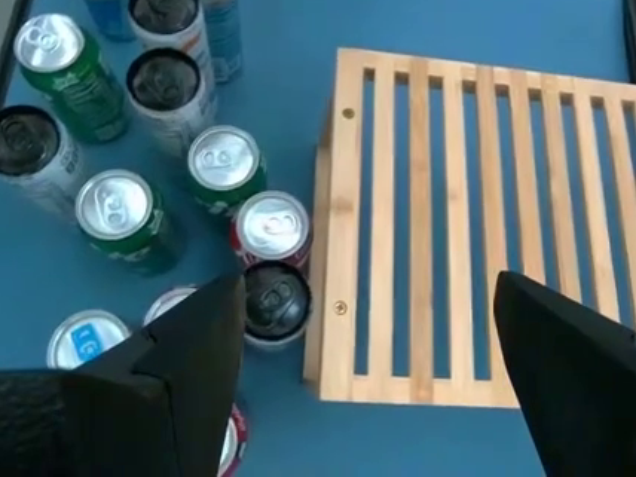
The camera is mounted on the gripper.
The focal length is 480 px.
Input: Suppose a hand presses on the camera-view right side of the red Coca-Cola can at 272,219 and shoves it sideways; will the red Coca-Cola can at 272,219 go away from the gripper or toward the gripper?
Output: away from the gripper
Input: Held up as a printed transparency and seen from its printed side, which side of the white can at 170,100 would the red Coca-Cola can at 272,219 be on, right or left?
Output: right
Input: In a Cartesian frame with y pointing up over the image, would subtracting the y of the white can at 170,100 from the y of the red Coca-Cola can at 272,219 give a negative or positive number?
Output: negative
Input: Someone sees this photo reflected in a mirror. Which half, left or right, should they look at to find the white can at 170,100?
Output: right
